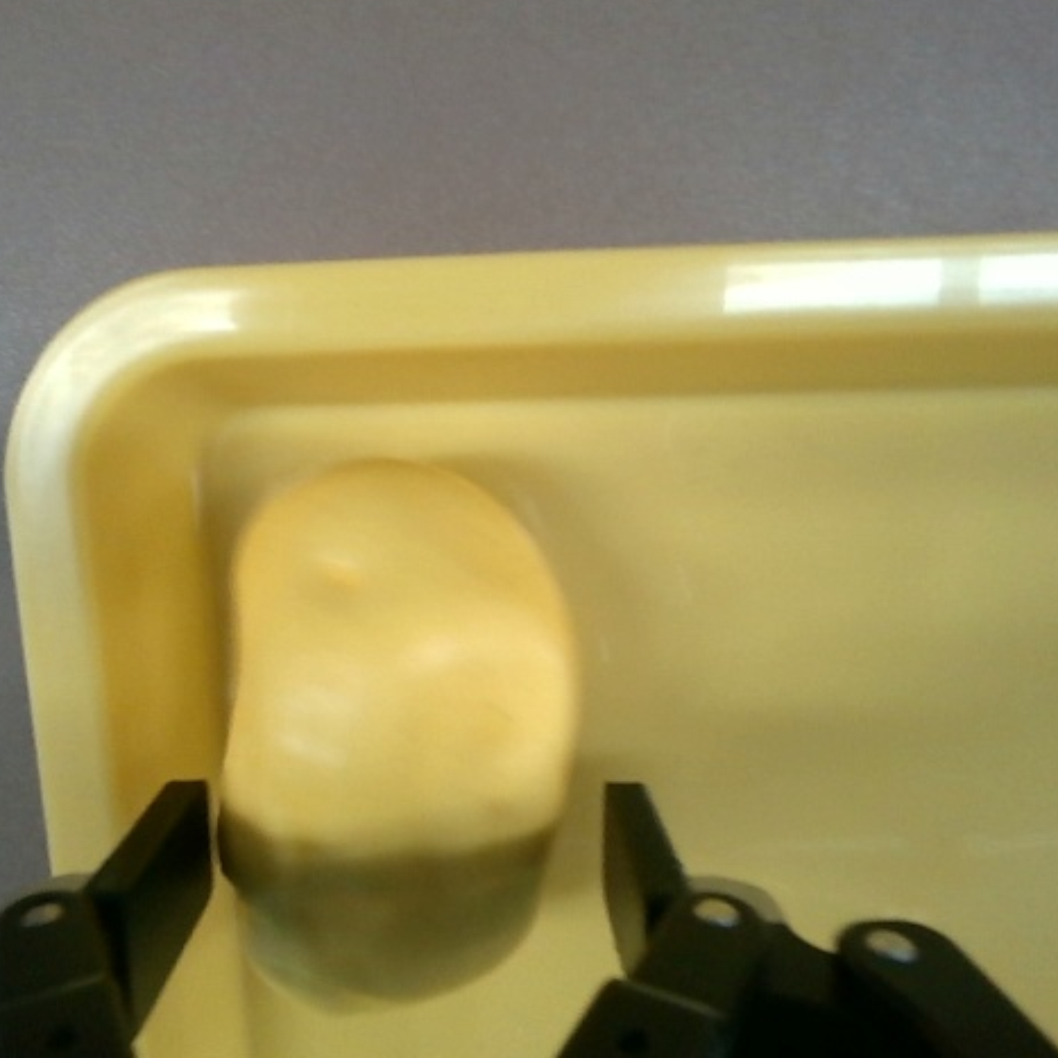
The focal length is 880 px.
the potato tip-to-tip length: 9.3 centimeters
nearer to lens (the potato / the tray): the potato
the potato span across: 5.8 centimeters
